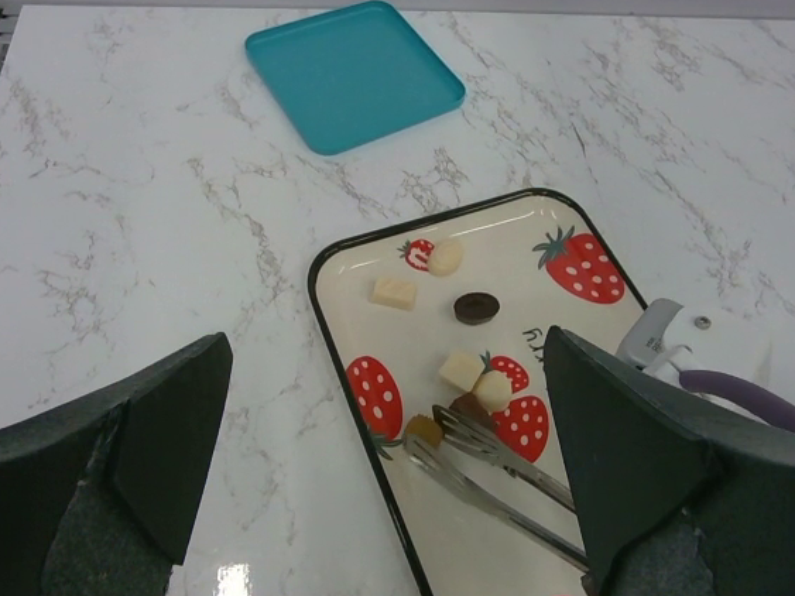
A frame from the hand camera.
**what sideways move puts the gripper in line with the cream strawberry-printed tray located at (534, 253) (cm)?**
13.1 cm to the right

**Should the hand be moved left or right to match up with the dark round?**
right

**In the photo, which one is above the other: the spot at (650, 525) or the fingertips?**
the fingertips

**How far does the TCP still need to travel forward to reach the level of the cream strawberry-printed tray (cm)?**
25.3 cm

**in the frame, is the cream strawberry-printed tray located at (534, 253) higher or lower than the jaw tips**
higher

